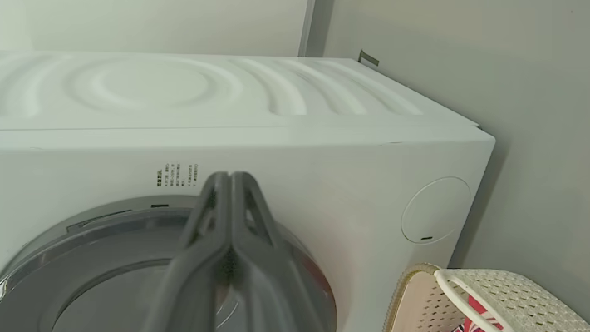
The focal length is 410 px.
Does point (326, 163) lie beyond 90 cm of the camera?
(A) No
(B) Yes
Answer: A
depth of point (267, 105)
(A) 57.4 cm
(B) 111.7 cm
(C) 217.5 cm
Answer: A
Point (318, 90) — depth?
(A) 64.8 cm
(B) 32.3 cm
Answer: A
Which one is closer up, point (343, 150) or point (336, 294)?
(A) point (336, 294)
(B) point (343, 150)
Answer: B
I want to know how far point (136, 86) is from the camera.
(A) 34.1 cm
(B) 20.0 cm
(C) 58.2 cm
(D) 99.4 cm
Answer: C
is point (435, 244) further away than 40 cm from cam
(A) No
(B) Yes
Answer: B
